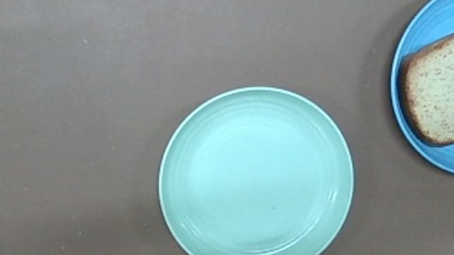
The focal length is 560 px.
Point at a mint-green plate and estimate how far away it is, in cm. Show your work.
Location: (258, 176)
Edges: (159, 183), (353, 183)
Apparent span = 353 - 159 = 194 px
Physical span ≈ 20.0 cm
Distance = focal length · physical span / apparent span = 560 · 20.0 / 194 = 57.7 cm
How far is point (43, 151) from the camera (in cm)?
58.3
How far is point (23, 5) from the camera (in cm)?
56.0
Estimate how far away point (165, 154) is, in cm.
56.5
